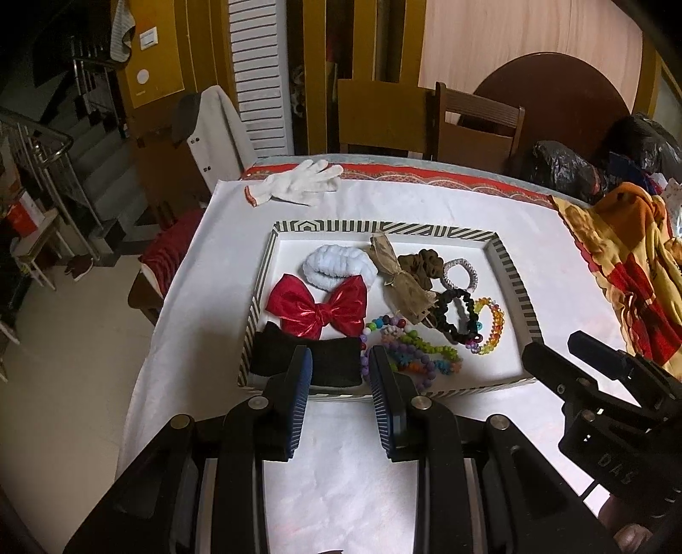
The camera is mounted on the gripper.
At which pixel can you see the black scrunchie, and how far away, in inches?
(452, 315), 12 inches
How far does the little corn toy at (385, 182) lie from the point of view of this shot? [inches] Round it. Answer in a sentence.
I don't see any little corn toy in this image.
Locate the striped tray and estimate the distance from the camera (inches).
(507, 261), 12 inches
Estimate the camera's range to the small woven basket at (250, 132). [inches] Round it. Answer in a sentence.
This image doesn't seem to have a small woven basket in it.
